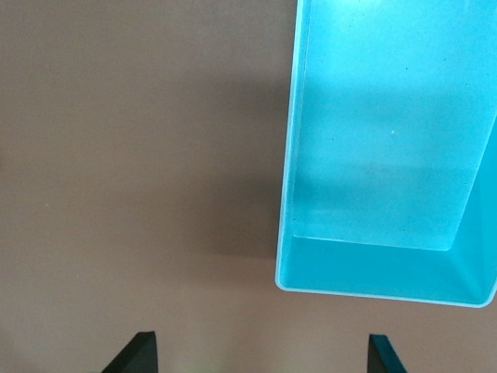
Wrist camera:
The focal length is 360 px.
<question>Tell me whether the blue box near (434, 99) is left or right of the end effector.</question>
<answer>Right</answer>
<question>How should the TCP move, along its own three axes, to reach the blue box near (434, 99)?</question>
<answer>Right: 0.173 m / up: 0.157 m / forward: 0.248 m</answer>
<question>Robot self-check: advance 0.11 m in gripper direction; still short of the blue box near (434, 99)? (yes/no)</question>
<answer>Yes</answer>
